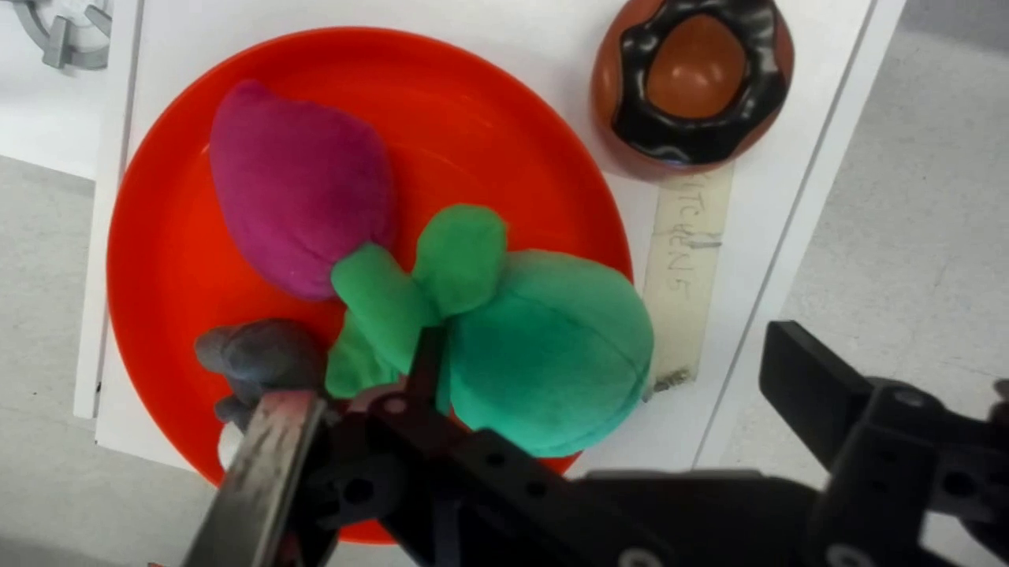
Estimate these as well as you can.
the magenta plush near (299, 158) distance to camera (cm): 17.1
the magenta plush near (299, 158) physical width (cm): 5.8
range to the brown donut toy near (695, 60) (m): 0.174
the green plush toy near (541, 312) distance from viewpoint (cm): 16.2
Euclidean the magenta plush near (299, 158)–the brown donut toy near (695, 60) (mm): 122
